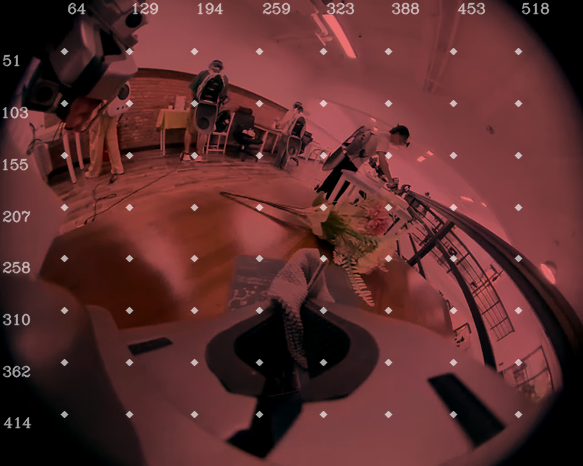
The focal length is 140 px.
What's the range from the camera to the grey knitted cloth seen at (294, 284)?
It's roughly 10.1cm from the lens.

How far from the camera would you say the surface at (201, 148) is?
It's about 186.0cm away.

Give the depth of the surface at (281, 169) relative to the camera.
Estimated at 309.9cm.

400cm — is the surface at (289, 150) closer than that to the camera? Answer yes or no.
Yes

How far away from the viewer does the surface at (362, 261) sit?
Maybe 19.7cm.

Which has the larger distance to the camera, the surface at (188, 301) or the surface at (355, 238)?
The surface at (355, 238) is further.

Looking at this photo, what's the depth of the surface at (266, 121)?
299.0cm.

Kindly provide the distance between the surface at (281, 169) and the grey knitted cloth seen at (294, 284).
Looks like 338.8cm.

